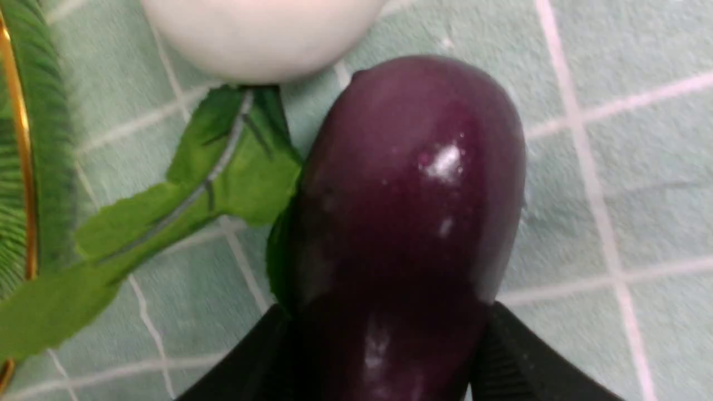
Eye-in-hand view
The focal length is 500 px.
Is the surface at (605,62) located more distant from the camera compared to the surface at (291,120)? Return a boolean.
Answer:
false
Quick one: depth of the surface at (648,225)? Answer in cm. Answer in a sentence.
Answer:
As far as I can tell, the surface at (648,225) is 11.3 cm from the camera.
Depth to the surface at (32,96), please. Answer in cm. Answer in a sentence.
Answer:
The surface at (32,96) has a depth from the camera of 12.2 cm.
Estimate the camera's range to the surface at (676,89). Answer in cm. Tell me briefly.
Answer:
The depth of the surface at (676,89) is 10.4 cm.
What's the camera depth reading for the surface at (604,85)? Answer in cm. Answer in a sentence.
Answer:
The camera's distance to the surface at (604,85) comes out to 10.9 cm.
